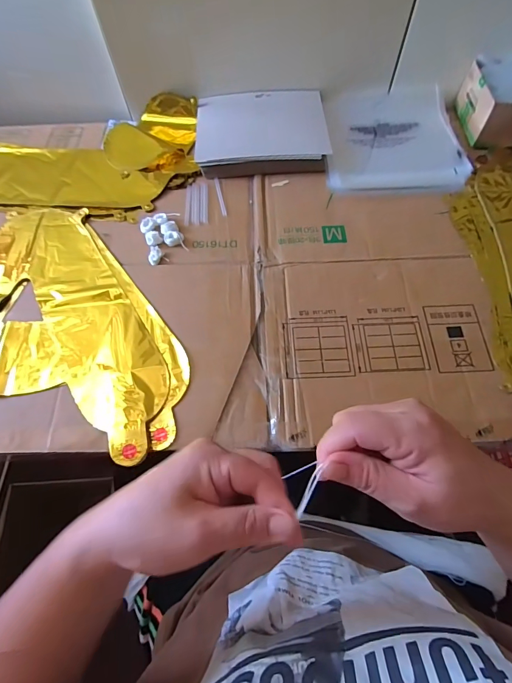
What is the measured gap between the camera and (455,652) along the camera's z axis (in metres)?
0.22

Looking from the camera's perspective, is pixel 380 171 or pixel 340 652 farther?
pixel 380 171

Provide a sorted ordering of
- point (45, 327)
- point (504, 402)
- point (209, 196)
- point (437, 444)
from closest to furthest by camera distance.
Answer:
1. point (437, 444)
2. point (504, 402)
3. point (45, 327)
4. point (209, 196)

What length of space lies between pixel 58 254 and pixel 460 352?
55.0 cm

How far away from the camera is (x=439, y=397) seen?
0.42m

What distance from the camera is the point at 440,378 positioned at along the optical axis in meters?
0.43

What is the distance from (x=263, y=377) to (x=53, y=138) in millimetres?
590

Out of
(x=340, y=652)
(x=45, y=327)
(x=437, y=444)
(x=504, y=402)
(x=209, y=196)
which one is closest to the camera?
(x=437, y=444)

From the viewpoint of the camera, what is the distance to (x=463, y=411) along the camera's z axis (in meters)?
0.41

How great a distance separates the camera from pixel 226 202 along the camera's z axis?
1.835ft

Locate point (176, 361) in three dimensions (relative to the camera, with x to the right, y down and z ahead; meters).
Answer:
(-0.096, 0.025, 0.436)

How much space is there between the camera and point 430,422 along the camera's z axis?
0.21m

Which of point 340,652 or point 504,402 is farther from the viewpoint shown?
point 504,402

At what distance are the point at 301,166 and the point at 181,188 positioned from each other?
0.638 feet

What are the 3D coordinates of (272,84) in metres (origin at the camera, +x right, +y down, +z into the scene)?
(0.030, -0.482, 0.677)

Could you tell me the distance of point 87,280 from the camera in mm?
488

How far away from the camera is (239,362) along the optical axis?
1.445 ft

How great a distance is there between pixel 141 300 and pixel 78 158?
0.32 meters

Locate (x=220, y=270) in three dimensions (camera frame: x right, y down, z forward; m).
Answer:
(-0.049, -0.098, 0.498)

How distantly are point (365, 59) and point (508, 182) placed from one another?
0.32 m

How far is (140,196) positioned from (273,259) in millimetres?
241

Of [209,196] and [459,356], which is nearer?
[459,356]

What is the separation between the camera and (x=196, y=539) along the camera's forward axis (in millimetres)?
196
